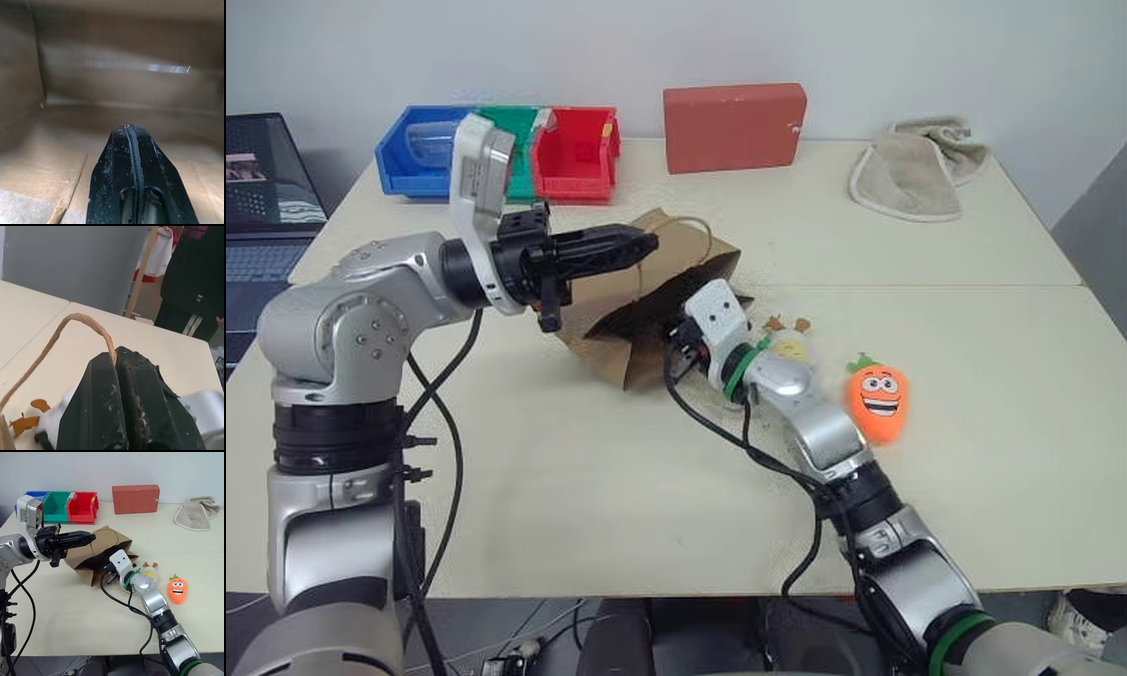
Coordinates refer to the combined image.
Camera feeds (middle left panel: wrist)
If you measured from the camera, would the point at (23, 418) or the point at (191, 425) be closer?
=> The point at (191, 425)
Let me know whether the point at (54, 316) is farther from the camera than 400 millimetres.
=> Yep
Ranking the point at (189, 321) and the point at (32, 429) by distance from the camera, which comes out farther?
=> The point at (189, 321)
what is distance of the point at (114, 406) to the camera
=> 63 millimetres
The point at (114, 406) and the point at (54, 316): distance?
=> 582 millimetres
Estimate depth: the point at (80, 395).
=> 69 millimetres
